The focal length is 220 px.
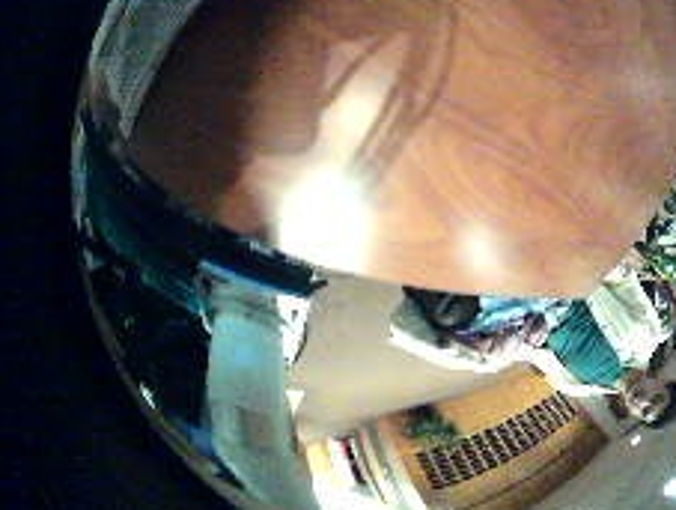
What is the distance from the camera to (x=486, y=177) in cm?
11.0

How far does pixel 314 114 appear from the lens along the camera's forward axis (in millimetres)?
99

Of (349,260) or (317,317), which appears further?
(317,317)

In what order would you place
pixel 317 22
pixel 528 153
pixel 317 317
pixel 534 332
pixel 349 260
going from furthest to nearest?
pixel 317 317 > pixel 534 332 > pixel 349 260 > pixel 528 153 > pixel 317 22

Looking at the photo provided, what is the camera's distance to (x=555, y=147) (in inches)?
3.40

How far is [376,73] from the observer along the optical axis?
0.267 feet

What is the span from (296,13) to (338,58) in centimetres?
2.9

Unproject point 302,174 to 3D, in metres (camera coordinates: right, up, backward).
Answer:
(-0.021, 0.039, -0.121)

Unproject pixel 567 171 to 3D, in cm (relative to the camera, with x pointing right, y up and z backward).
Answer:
(16.4, 5.3, -9.7)

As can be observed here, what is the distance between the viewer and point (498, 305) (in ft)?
1.61

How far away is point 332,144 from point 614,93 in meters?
0.21

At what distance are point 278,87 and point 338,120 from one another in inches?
1.29

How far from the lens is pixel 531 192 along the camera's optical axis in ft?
0.37

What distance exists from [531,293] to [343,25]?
1.030 ft

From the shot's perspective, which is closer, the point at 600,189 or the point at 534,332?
the point at 600,189

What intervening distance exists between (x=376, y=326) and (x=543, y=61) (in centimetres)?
170.4

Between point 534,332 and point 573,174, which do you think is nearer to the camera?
point 573,174

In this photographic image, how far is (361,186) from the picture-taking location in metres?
0.12

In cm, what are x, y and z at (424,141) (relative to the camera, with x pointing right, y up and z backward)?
(4.0, 5.7, -10.0)

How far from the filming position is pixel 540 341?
1.805ft

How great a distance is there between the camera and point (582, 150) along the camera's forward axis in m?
0.08

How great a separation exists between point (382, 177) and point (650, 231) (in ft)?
3.56

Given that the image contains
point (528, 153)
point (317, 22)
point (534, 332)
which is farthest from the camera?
point (534, 332)
